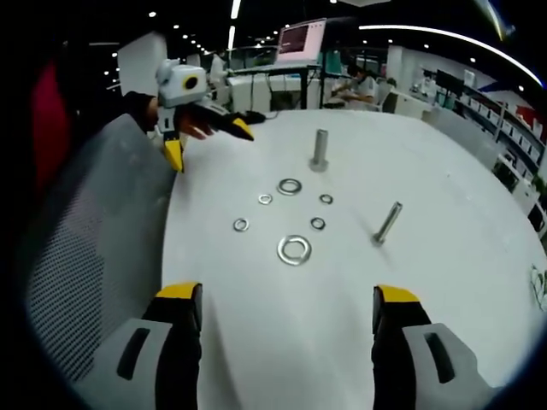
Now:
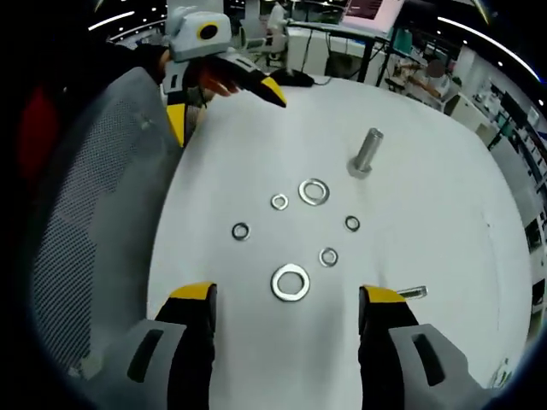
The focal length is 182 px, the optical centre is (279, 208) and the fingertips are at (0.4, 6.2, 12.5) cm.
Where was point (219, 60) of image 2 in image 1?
[197, 107]
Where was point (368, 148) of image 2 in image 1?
[320, 146]
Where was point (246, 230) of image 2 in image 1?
[244, 223]
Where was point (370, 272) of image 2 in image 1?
[358, 229]
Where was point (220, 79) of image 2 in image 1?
[198, 124]
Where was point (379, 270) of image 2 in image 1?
[365, 226]
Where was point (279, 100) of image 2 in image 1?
[248, 135]
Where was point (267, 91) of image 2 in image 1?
[238, 129]
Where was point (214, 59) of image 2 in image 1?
[194, 106]
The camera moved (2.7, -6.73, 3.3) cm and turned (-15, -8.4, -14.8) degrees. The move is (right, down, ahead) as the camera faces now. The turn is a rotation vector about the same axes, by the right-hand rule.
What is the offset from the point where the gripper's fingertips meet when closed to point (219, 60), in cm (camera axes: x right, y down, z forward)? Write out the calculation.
Match in image 1: (197, 107)
Lens distortion: too large to triangulate
Estimated depth ≈ 15.7 cm
Right of the camera ≈ -7.4 cm
Down from the camera ≈ -18.3 cm
Offset = (right, down, depth) − fingertips = (-7.4, -18.3, 15.7) − (0.4, 6.2, 12.5) = (-7.8, -24.5, 3.2) cm
Would the fingertips close on that exact spot? no
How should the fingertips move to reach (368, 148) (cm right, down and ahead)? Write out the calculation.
Match in image 1: (320, 146)
Lens distortion: large, but it has little effect on this depth
With the camera's turn undone = (320, 146) rotated by (15, 8.4, 14.8) degrees = (381, 101)
Parallax in y = 101 − 148 = -47 px
Pixels from centre = 101 − 208 = -107 px
Depth = (focal length × move down − pixels from centre × move ahead) / parallax = (182 × (-6.73) − (-107) × 3.3) / (-47) = (-1224.86 − (-353.1)) / (-47) = -871.76 / (-47) = 18.5 cm
Right of the camera ≈ 10.4 cm
Down from the camera ≈ -7.0 cm
Offset = (right, down, depth) − fingertips = (10.4, -7.0, 18.5) − (0.4, 6.2, 12.5) = (10.0, -13.2, 6.0) cm
Would the fingertips close on that exact spot? no
